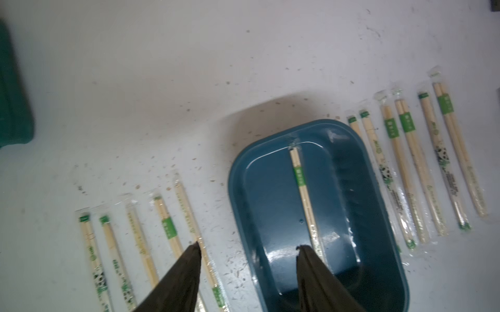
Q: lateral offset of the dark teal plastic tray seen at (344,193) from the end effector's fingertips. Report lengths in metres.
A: right: 0.137 m
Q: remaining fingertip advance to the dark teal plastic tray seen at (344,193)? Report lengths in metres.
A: 0.139 m
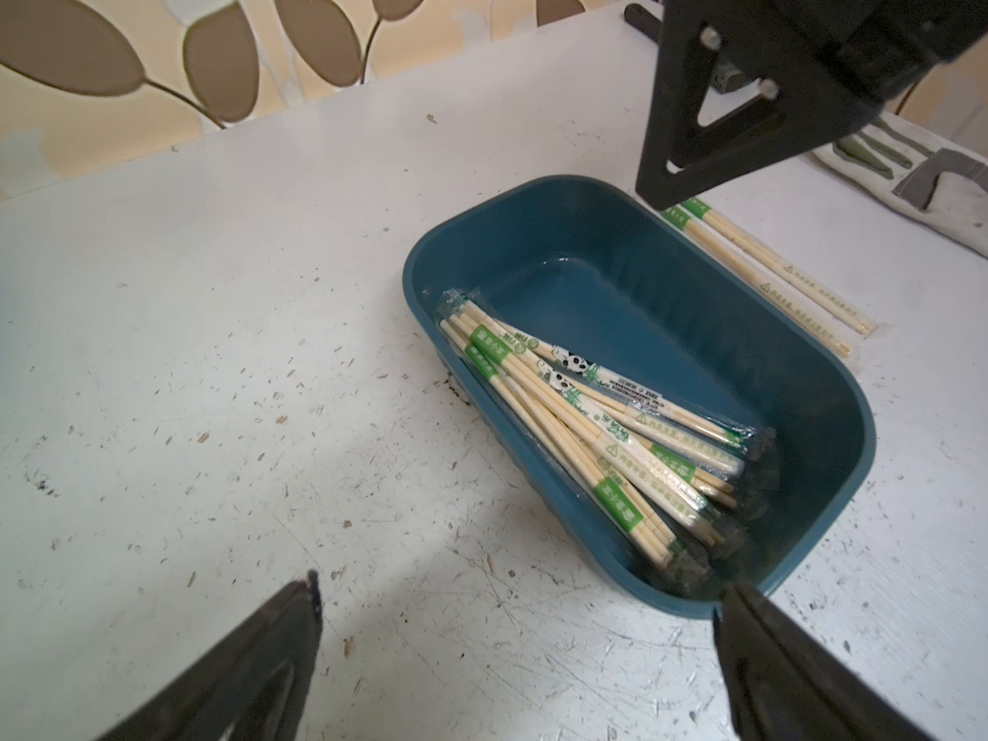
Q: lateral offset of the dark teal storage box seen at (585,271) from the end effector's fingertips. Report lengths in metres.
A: right: 0.053 m
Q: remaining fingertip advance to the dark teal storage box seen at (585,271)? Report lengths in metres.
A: 0.271 m
